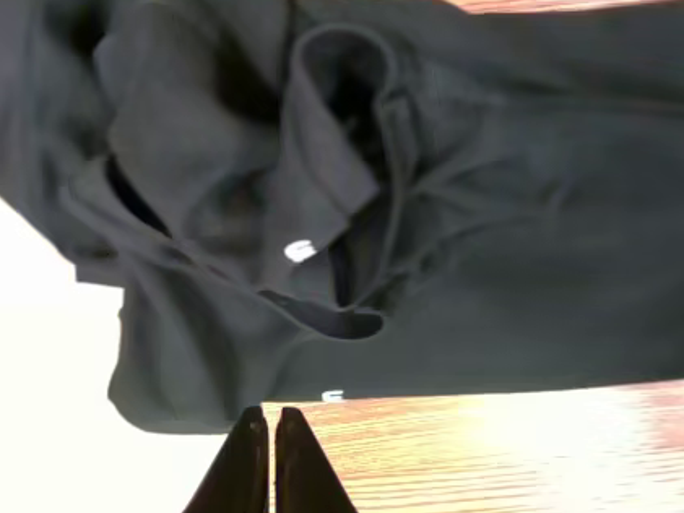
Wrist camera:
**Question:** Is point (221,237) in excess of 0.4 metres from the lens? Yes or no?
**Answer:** no

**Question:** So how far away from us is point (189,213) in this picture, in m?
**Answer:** 0.160 metres

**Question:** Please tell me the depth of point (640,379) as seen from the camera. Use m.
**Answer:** 0.317 metres

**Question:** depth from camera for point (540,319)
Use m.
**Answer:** 0.294 metres

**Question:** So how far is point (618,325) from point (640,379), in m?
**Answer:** 0.039 metres

